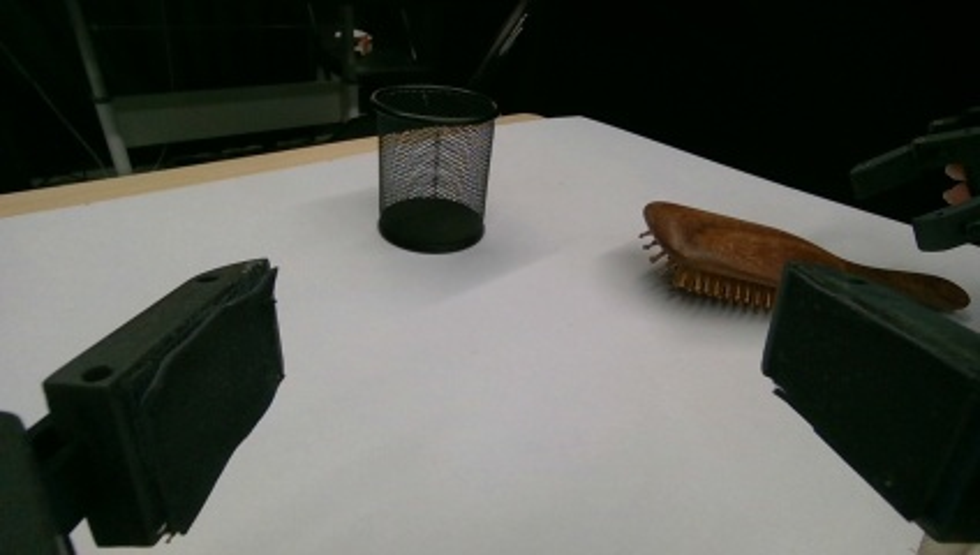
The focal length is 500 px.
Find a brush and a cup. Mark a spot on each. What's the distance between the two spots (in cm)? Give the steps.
Brush: pixel (743, 257), depth ~ 31.1 cm
Cup: pixel (435, 169), depth ~ 33.3 cm
Gap across the image ~ 20.2 cm
Depth gap = 33.3 - 31.1 = 2.2 cm
Total distance = sqrt(gap across the image**2 + depth gap**2) = sqrt(20.2**2 + 2.2**2) = 20.3 cm
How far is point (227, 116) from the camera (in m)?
1.621
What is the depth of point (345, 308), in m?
0.304
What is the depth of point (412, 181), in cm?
33.9
